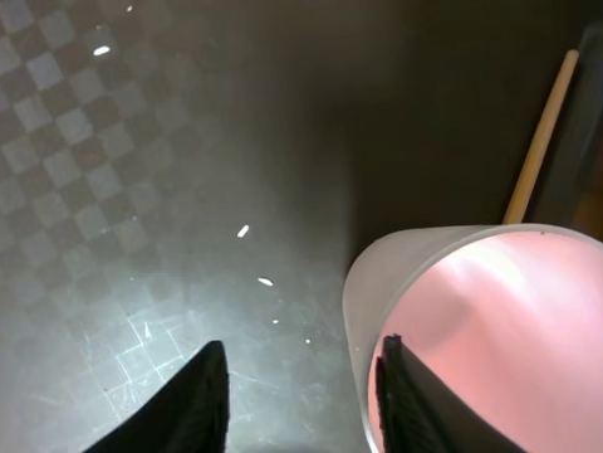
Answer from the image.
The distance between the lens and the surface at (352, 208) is 18 cm.
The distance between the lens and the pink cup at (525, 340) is 14 cm.
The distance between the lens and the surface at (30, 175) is 17 cm.
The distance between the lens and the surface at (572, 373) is 12 cm.
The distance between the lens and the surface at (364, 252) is 18 cm.
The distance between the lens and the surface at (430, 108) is 17 cm.
